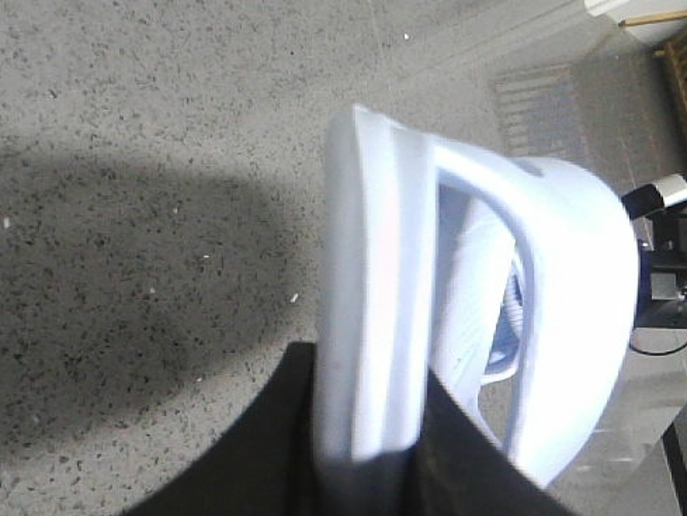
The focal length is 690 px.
[INFO] depth margin the spot at pixel (136, 347) over the spot at pixel (381, 429): 19.7 centimetres
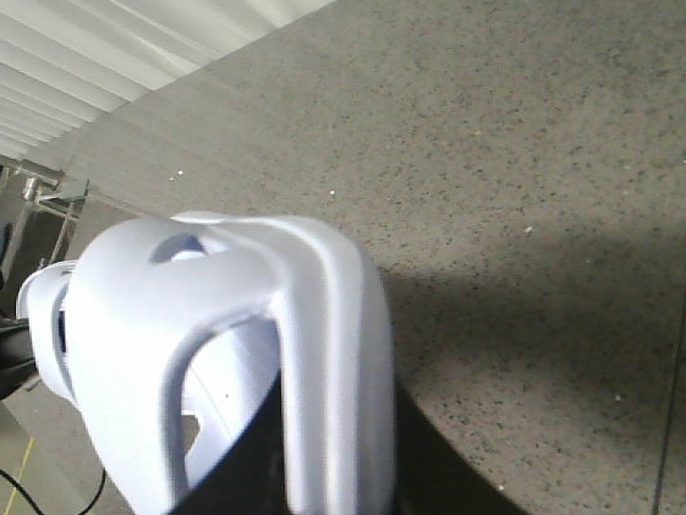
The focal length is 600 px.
[INFO] depth margin the spot at pixel (481, 405) over the spot at pixel (138, 236): 19.9 centimetres
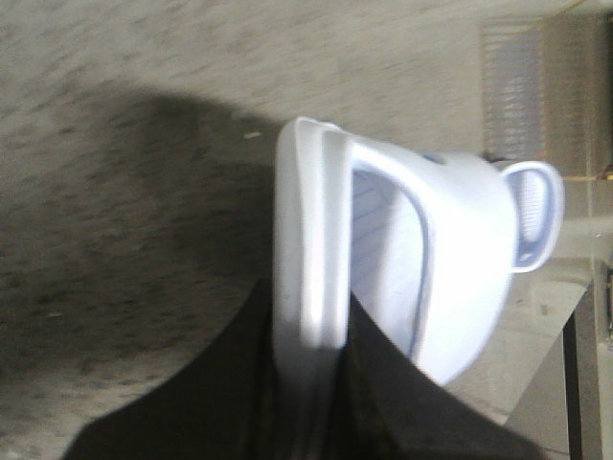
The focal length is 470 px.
[INFO] depth margin the spot at pixel (124, 377) over the spot at pixel (480, 415): 8.8 centimetres
